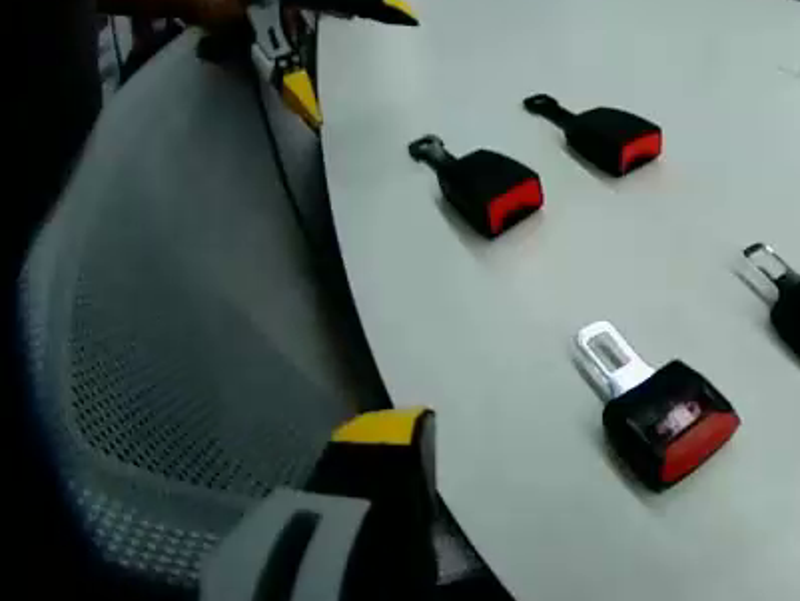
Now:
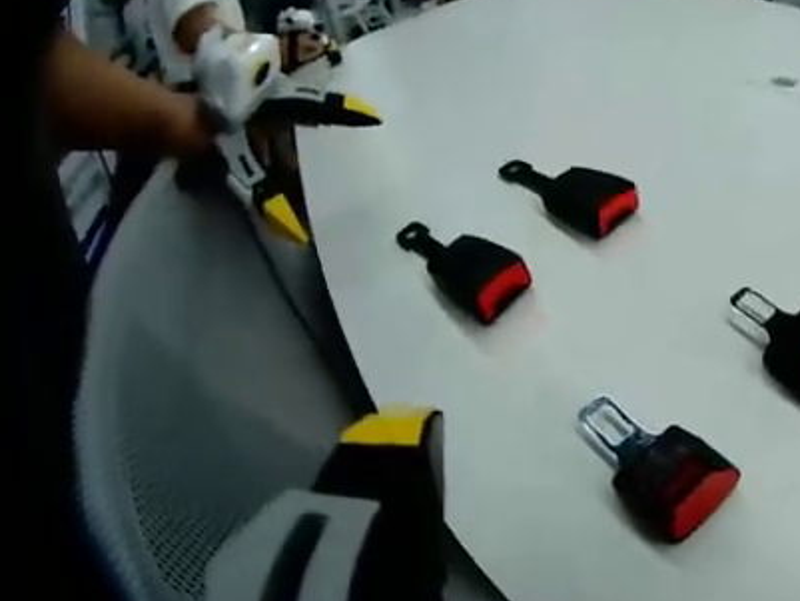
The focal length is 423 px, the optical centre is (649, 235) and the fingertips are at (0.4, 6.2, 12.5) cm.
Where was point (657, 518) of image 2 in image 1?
[646, 458]
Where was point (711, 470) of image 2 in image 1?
[710, 411]
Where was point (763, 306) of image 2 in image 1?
[774, 263]
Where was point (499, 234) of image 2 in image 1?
[517, 153]
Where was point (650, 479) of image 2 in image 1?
[643, 415]
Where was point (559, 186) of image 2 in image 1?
[583, 123]
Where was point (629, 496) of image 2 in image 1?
[618, 431]
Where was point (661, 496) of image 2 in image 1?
[653, 434]
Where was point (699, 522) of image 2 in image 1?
[691, 467]
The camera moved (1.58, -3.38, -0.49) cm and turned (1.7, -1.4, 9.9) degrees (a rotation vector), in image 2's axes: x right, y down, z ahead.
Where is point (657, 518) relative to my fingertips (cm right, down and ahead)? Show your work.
In image 1: (646, 458)
Lens distortion: too large to triangulate
Estimated depth ≈ 16.3 cm
Right of the camera ≈ 0.4 cm
Down from the camera ≈ 12.9 cm
Offset = (right, down, depth) − fingertips = (0.4, 12.9, 16.3) − (0.4, 6.2, 12.5) = (0.0, 6.7, 3.8) cm
Would the fingertips close on that exact spot? no
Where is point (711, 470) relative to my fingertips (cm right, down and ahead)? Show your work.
In image 1: (710, 411)
Lens distortion: too large to triangulate
Estimated depth ≈ 17.2 cm
Right of the camera ≈ 2.9 cm
Down from the camera ≈ 10.8 cm
Offset = (right, down, depth) − fingertips = (2.9, 10.8, 17.2) − (0.4, 6.2, 12.5) = (2.5, 4.6, 4.7) cm
Would the fingertips close on that exact spot? no
